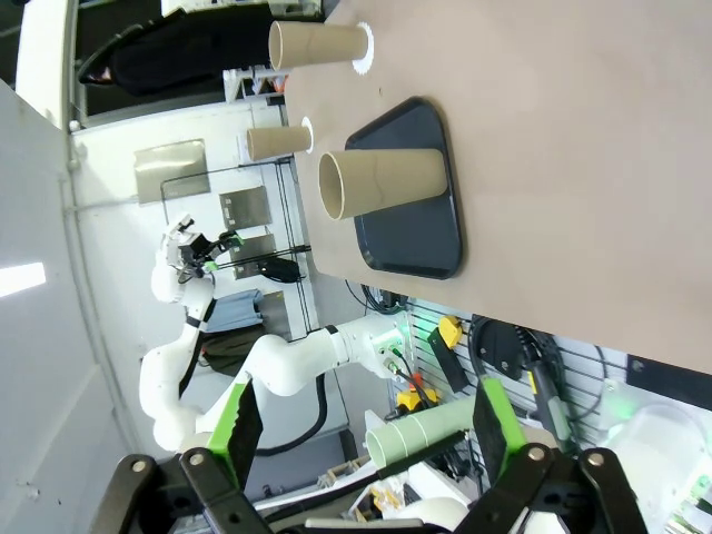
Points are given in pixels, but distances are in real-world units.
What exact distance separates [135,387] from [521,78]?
463.0cm

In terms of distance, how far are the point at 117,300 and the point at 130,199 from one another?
109.4cm

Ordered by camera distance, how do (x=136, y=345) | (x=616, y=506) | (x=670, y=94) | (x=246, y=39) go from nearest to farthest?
(x=616, y=506) → (x=670, y=94) → (x=246, y=39) → (x=136, y=345)

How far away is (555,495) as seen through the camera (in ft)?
0.291

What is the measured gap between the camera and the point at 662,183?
0.253 meters

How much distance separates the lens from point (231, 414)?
0.375 feet

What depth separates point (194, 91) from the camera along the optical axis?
3.994m

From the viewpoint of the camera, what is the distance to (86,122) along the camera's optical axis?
3.589 metres

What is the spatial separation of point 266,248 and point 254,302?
0.611m

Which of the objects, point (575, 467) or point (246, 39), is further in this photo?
point (246, 39)

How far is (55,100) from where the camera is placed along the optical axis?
9.990 ft

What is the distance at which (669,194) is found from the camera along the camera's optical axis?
25.0cm

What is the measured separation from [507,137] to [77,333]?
4045 millimetres

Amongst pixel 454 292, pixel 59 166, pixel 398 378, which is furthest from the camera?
pixel 59 166

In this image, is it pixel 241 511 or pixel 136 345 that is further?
pixel 136 345

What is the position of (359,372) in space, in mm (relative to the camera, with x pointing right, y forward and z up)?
(10, 3782, -909)

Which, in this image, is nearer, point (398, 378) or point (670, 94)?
point (670, 94)

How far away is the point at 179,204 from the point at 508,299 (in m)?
4.175

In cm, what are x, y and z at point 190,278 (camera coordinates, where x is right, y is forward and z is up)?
(-44.6, 101.1, -0.5)

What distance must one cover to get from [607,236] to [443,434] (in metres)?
0.553

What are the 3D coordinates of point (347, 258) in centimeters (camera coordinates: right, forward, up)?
(-2.6, 94.5, 4.3)

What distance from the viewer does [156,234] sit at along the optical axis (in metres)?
3.922

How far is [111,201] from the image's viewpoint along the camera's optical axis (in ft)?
12.200
